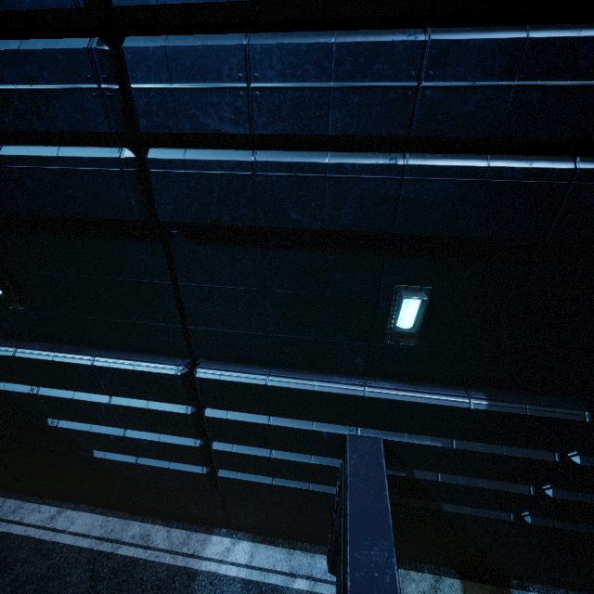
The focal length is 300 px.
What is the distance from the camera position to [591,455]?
4.57m

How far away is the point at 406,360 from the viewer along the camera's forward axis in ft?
14.0

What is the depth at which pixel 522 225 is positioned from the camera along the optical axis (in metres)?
2.98

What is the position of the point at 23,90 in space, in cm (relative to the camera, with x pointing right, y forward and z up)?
(-277, 301, 209)

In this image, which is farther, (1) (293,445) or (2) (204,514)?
(2) (204,514)

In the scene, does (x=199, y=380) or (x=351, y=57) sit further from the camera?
(x=199, y=380)

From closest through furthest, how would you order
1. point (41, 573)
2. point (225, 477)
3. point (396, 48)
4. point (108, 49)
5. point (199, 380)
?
point (396, 48)
point (108, 49)
point (199, 380)
point (225, 477)
point (41, 573)

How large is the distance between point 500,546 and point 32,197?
10409mm

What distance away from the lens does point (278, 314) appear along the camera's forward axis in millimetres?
4191

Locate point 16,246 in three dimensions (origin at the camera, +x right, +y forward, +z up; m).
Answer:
(-4.02, 4.25, 0.72)

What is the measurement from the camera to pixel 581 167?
2.68m

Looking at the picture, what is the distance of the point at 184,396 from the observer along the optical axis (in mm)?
5059

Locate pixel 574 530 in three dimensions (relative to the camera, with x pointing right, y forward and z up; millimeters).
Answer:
(5038, 5383, -4231)

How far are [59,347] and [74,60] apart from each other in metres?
4.45

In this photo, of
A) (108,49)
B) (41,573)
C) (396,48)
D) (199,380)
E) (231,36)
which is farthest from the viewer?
(41,573)

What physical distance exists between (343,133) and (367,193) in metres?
0.61

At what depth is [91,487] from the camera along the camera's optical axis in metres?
7.77

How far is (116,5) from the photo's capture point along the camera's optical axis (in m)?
2.56

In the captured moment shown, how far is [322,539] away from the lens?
7.40m

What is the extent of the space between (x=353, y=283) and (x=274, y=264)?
1.04 m

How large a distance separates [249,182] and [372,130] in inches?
51.6

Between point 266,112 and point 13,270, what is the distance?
14.9 ft

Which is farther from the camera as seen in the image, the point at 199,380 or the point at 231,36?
the point at 199,380
